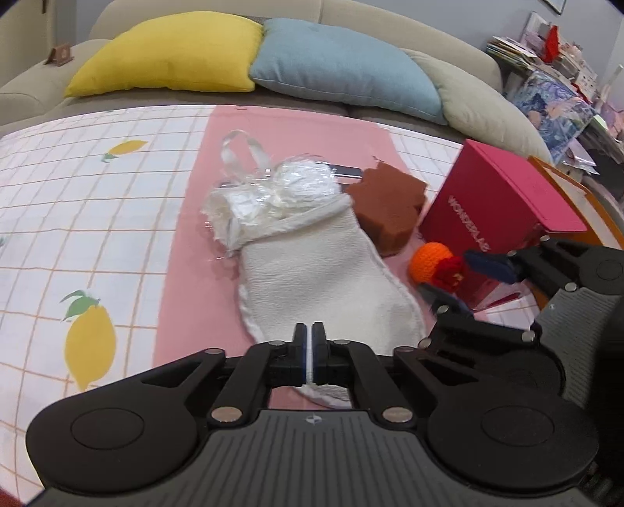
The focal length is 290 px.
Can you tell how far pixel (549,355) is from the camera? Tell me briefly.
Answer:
Relative to the camera, pixel (549,355) sits at a depth of 0.090 m.
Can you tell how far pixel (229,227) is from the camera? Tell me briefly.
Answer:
Relative to the camera, pixel (229,227) sits at a depth of 0.201 m.
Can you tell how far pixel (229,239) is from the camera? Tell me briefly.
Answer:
Relative to the camera, pixel (229,239) sits at a depth of 0.201 m.
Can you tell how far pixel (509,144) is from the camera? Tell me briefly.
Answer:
Relative to the camera, pixel (509,144) sits at a depth of 0.552 m.
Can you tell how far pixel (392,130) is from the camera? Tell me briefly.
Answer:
Relative to the camera, pixel (392,130) sits at a depth of 0.467 m.
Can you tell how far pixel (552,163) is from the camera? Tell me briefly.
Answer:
Relative to the camera, pixel (552,163) sits at a depth of 0.600 m.
